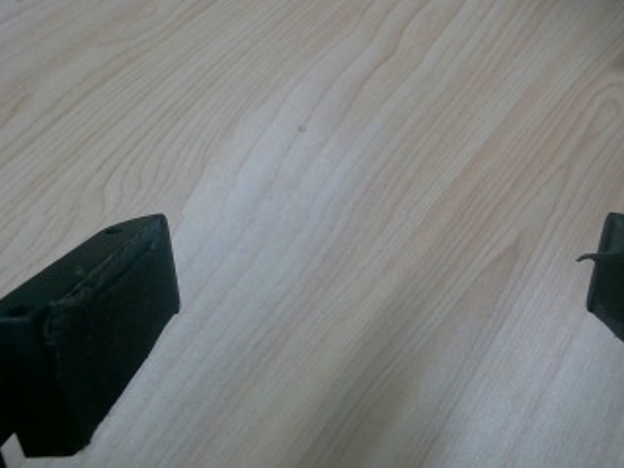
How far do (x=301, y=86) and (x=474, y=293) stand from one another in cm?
13.4

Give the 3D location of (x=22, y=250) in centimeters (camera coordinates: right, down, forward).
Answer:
(-12.0, 0.7, 18.8)

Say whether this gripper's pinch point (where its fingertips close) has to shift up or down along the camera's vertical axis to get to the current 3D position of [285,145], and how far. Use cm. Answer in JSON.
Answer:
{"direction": "up", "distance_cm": 4.4}

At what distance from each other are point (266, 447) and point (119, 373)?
98mm

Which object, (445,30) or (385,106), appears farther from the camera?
(445,30)

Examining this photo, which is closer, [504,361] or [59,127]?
[504,361]

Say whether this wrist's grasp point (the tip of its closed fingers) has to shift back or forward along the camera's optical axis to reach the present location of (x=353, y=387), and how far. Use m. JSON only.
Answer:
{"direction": "forward", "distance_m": 0.048}

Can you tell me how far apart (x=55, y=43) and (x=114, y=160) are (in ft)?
0.289

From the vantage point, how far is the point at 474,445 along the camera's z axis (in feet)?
0.482

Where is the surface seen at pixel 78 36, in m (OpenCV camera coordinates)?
(-0.125, -0.107, 0.240)

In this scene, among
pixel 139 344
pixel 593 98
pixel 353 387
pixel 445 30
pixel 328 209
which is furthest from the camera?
pixel 445 30

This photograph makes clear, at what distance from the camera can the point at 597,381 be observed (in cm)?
15.3

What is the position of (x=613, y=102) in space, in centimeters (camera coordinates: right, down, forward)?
(16.0, -7.0, 20.9)

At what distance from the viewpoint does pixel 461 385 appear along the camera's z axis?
15.6 centimetres

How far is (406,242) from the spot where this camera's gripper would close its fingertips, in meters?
0.074

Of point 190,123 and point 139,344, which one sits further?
point 190,123

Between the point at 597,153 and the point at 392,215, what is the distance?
0.110 m

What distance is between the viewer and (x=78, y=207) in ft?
0.642

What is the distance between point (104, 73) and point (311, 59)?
0.351 ft

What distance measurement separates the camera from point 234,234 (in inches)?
7.34

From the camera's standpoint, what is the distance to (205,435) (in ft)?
0.505

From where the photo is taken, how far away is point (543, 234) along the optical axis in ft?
0.587

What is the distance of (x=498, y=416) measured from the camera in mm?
151

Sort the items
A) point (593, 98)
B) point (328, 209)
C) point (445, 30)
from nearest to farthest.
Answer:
point (328, 209) < point (593, 98) < point (445, 30)

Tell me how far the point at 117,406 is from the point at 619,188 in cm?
23.3

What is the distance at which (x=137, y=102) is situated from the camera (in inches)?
8.64

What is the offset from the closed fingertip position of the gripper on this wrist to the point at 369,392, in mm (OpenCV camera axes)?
(1, 57, 46)
